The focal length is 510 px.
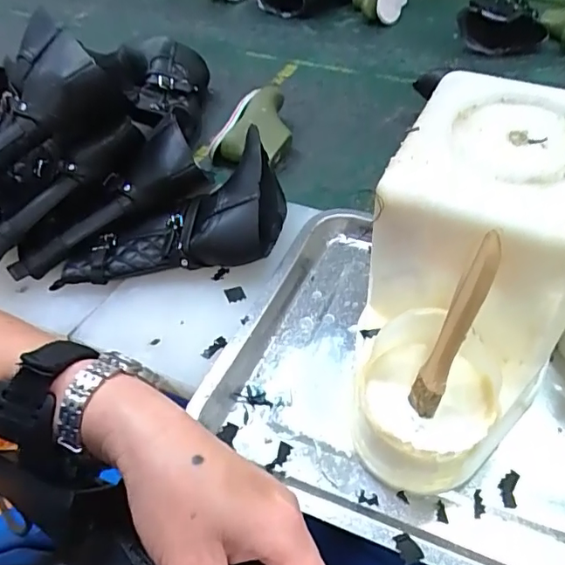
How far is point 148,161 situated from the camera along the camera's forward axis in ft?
1.671

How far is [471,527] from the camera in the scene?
32.2 cm

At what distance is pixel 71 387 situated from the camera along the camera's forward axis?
250mm

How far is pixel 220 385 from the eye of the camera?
0.391 m

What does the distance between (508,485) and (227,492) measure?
21.3 centimetres

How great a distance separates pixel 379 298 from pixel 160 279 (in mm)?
217

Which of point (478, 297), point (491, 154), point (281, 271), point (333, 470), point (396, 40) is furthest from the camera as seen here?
point (396, 40)

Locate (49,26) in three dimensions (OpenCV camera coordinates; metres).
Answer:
(-0.212, -0.233, 0.482)

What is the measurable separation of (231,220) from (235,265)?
0.135 feet

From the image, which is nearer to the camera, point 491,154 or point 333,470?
point 491,154

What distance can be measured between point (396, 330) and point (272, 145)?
1.401ft

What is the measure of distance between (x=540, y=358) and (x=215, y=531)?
245mm

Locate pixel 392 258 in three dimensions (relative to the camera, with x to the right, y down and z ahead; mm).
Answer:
(73, -16, 336)

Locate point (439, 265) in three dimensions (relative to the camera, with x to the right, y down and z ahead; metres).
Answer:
(0.099, -0.010, 0.318)

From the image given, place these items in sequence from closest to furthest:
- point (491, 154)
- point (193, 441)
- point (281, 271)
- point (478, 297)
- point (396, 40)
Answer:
point (193, 441) < point (478, 297) < point (491, 154) < point (281, 271) < point (396, 40)

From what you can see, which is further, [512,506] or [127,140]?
[127,140]

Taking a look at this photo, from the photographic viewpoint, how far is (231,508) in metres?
0.219

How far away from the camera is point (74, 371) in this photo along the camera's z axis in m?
0.254

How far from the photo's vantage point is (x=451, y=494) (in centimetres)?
33.4

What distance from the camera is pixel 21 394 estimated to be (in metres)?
0.254

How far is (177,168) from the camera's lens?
0.498 meters

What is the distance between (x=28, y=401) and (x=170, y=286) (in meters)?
0.239

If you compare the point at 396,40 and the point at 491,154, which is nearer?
the point at 491,154
